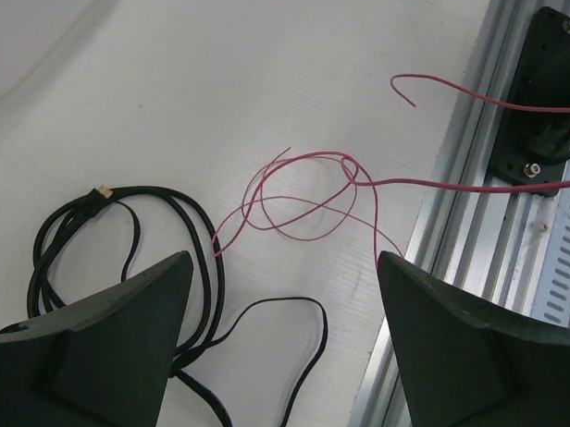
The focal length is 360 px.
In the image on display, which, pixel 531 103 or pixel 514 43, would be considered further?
pixel 514 43

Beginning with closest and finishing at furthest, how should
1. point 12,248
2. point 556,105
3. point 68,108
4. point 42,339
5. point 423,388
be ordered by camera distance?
point 42,339 < point 423,388 < point 12,248 < point 68,108 < point 556,105

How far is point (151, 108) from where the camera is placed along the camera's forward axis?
306 millimetres

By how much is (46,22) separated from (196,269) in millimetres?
242

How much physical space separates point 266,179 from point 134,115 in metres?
0.122

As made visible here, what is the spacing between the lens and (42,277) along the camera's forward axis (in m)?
0.261

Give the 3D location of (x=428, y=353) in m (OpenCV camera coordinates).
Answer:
(0.039, 0.038, 0.097)

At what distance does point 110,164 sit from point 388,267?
0.245m

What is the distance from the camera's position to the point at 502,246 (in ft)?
1.089

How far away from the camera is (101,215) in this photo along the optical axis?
11.19 inches

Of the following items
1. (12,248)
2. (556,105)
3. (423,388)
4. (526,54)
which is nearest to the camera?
(423,388)

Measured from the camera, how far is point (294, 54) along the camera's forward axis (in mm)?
334

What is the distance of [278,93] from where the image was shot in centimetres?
32.5

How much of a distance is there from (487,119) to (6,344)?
400 mm

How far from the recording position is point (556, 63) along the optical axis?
322mm

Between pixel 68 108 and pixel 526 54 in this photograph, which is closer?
pixel 68 108

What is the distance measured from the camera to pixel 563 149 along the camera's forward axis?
0.341m

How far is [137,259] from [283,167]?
5.51 inches

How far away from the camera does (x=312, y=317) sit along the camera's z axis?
29.5 cm

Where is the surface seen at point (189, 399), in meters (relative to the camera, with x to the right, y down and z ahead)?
(-0.072, 0.141, 0.270)

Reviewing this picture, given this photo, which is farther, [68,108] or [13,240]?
[68,108]

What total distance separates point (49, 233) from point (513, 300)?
0.394 m

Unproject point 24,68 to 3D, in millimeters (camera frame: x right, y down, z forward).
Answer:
(-211, -117, 294)
